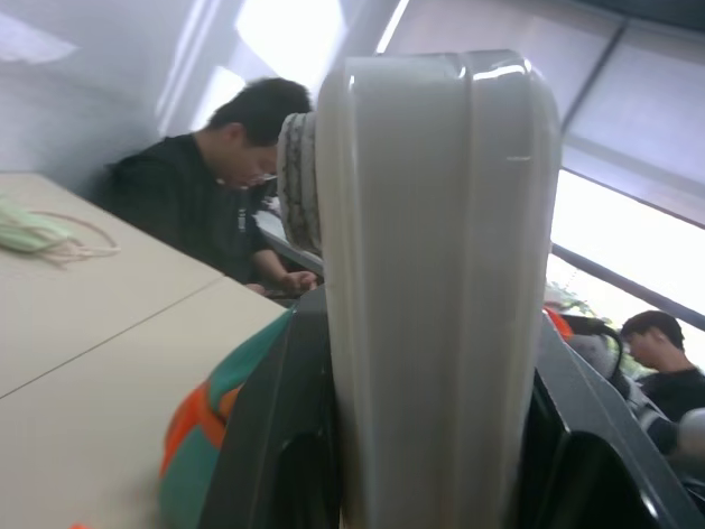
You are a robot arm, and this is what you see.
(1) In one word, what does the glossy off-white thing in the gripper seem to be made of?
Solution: Plastic
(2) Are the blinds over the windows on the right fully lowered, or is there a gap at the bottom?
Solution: They are only partly lowered, leaving a bright gap at the bottom.
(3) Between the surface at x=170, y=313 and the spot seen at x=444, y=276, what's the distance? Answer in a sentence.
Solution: Between the surface at x=170, y=313 and the spot seen at x=444, y=276, the distance is 0.564 m.
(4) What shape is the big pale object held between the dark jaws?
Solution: A rounded-edged upright block
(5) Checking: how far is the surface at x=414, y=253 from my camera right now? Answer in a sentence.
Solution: The distance from the camera to the surface at x=414, y=253 is 0.056 m.
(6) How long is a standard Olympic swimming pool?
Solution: A standard Olympic swimming pool is 50 metres long.
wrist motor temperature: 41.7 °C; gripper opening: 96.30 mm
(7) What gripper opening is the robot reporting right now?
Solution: The gripper opening is reported as 96.30 mm.
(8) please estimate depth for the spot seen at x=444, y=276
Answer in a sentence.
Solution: From the viewpoint of this photo, the spot seen at x=444, y=276 is 0.056 m away.
